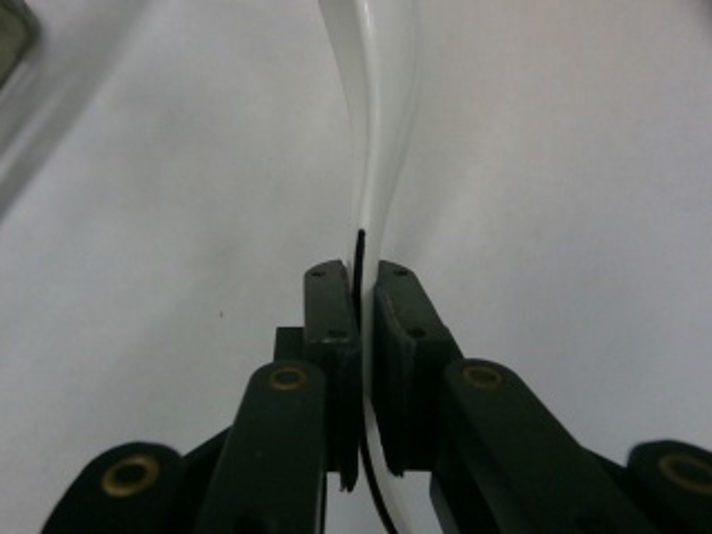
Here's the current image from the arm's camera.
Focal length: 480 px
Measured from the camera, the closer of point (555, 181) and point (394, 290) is point (394, 290).
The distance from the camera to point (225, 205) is 142 mm.
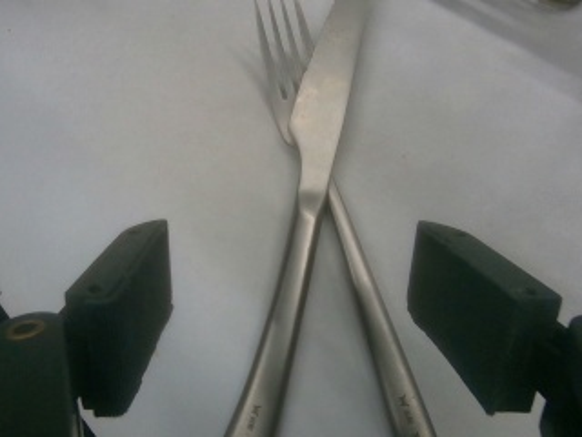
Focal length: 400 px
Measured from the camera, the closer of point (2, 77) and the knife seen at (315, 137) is the knife seen at (315, 137).
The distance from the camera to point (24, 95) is 182 mm.
